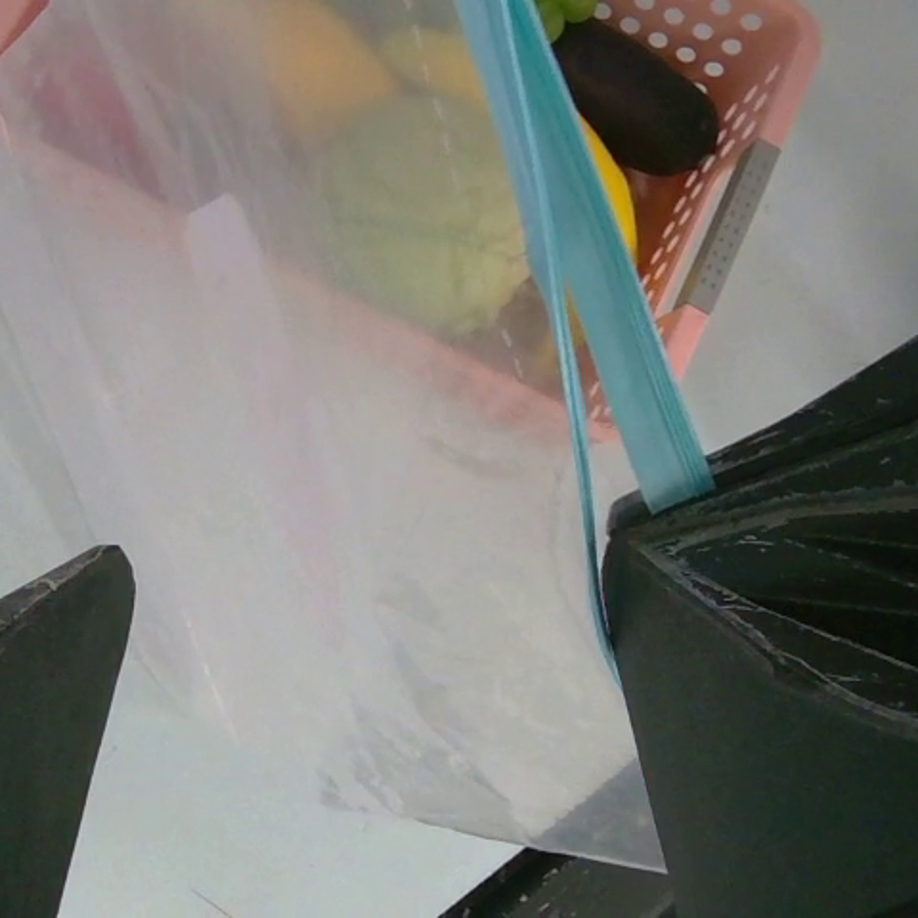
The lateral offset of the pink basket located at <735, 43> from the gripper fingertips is 0.162 m to the right.
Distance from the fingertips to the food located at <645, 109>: 0.305 m.
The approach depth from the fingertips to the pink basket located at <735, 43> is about 0.291 m.
